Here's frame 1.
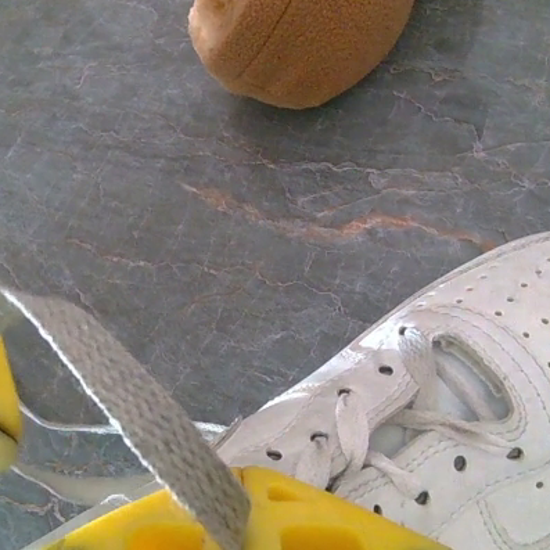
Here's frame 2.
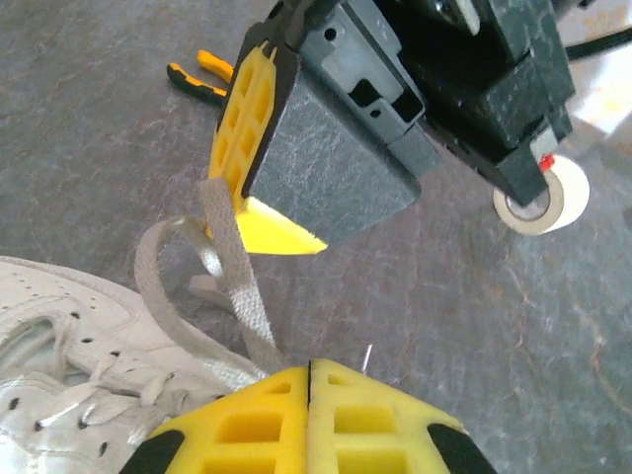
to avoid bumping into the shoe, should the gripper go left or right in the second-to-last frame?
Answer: Left
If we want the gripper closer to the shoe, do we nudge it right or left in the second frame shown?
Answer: Left
